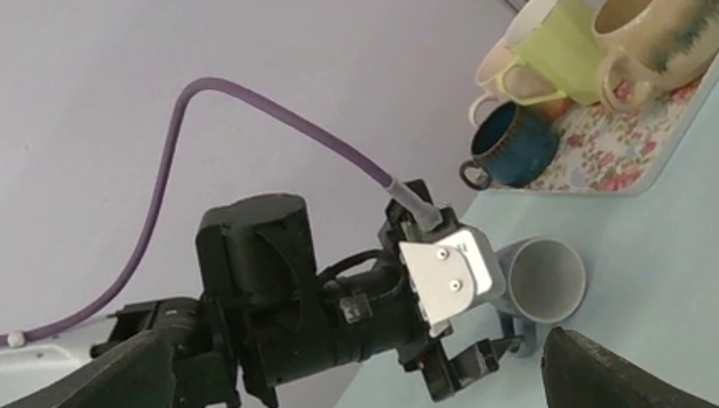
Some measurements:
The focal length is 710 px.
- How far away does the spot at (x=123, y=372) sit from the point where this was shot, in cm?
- 11.6 cm or so.
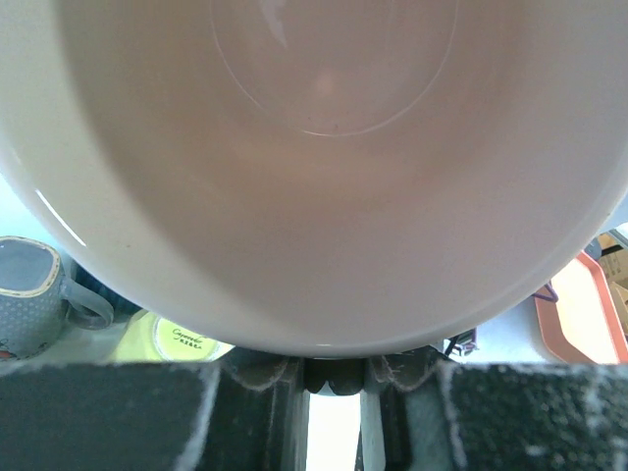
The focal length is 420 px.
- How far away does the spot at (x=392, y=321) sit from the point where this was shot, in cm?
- 9.5 cm or so.
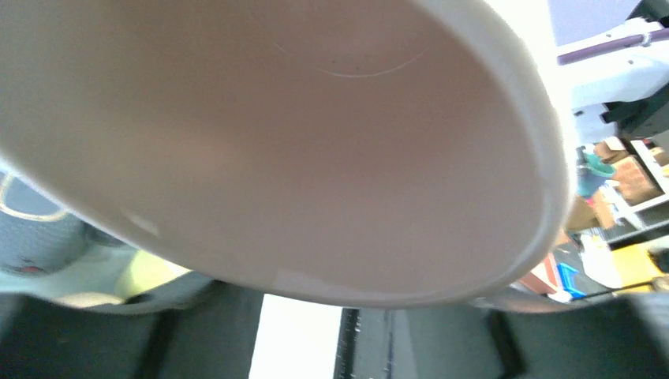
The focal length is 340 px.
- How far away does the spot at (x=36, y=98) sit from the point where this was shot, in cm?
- 7.0 cm or so.
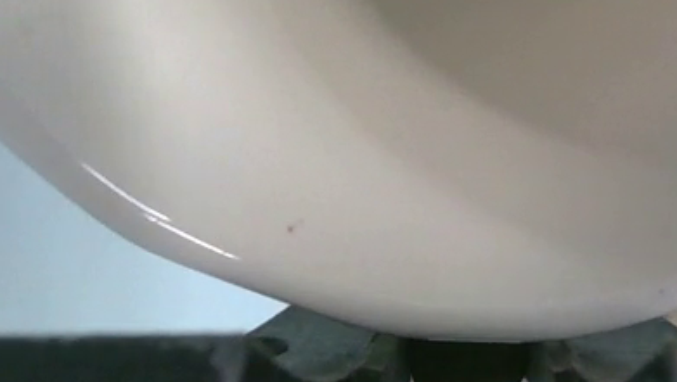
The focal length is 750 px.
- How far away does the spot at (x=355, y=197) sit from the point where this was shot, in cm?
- 10.4 cm or so.
